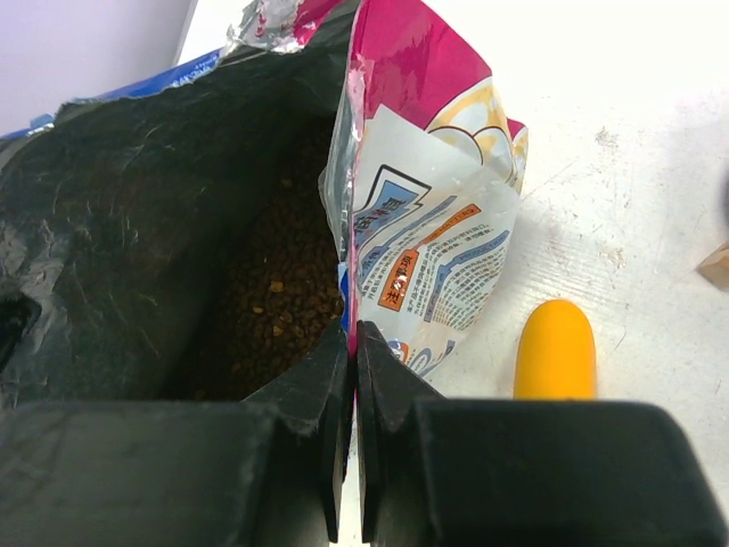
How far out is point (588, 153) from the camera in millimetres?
363

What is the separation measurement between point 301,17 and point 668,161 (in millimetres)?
344

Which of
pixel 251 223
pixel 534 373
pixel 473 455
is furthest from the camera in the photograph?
pixel 534 373

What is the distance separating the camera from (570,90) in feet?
1.220

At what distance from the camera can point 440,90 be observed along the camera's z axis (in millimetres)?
152

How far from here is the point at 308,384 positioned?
8.8 centimetres

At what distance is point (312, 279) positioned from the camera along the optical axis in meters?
0.284

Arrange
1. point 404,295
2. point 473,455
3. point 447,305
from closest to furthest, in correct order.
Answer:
point 473,455 < point 404,295 < point 447,305

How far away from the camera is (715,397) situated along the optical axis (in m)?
0.319

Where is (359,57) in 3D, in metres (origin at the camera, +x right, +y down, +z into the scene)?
(-0.001, -0.056, 0.117)

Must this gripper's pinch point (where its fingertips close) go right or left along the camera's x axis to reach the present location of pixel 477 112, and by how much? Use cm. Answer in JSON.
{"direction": "right", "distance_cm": 4.6}

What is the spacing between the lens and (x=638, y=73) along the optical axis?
0.354 meters

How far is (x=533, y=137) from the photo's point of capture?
37.9 centimetres

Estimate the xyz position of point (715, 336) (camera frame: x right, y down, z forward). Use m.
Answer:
(0.257, 0.047, 0.322)

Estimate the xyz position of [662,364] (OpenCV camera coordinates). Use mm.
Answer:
(225, 69, 332)

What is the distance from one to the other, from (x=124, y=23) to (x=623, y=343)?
633mm

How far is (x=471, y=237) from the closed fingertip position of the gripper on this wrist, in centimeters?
9.7

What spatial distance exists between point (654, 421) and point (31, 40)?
60.9cm

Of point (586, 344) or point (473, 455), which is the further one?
point (586, 344)

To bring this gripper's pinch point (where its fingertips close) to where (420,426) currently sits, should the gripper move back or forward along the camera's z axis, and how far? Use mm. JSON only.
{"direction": "back", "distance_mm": 111}

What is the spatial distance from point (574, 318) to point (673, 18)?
248mm

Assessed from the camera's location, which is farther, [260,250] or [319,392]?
[260,250]

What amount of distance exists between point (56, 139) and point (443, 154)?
4.96 inches

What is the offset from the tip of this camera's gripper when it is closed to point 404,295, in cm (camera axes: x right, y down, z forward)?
(2.1, -0.8, 4.6)

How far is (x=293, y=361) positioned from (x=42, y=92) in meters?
0.439

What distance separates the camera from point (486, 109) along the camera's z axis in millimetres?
171

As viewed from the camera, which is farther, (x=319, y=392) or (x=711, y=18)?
(x=711, y=18)
